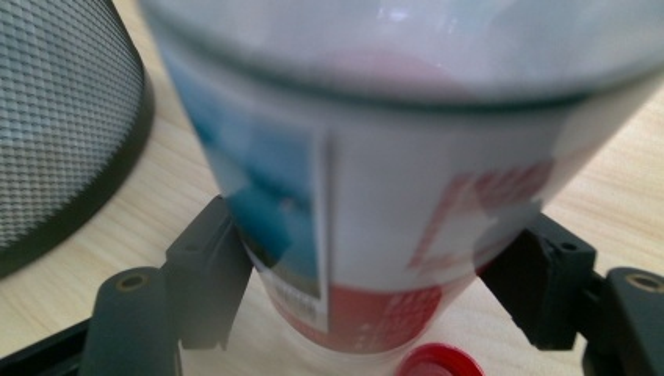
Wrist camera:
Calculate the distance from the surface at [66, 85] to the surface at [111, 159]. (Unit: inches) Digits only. 1.6
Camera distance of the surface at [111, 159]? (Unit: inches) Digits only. 6.6
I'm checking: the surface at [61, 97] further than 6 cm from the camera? Yes.
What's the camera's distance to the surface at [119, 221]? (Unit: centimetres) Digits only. 16.4
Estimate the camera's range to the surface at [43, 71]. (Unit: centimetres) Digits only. 12.4
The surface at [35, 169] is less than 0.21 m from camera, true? Yes.
